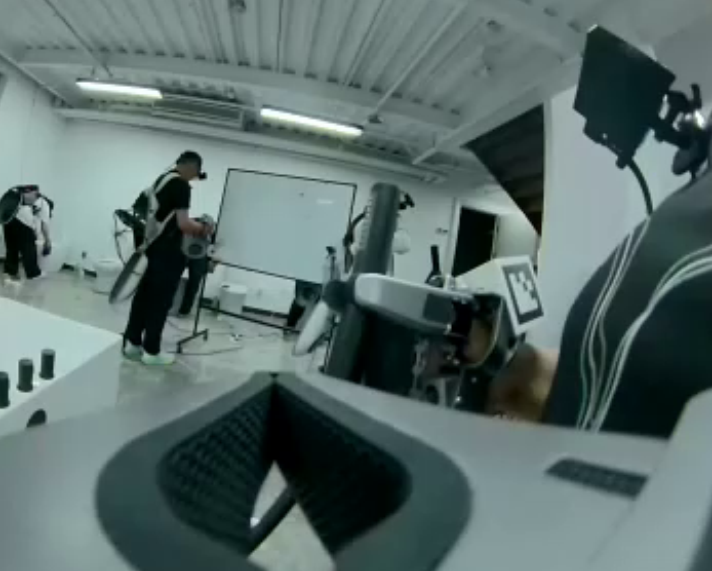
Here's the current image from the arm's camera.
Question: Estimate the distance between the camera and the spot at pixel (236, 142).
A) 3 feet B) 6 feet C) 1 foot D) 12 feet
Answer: D) 12 feet

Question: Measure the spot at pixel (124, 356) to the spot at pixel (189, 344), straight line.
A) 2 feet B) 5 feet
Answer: A) 2 feet

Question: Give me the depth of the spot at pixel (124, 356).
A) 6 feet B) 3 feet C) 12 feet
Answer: A) 6 feet

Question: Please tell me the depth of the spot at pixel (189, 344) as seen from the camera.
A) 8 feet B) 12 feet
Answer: A) 8 feet

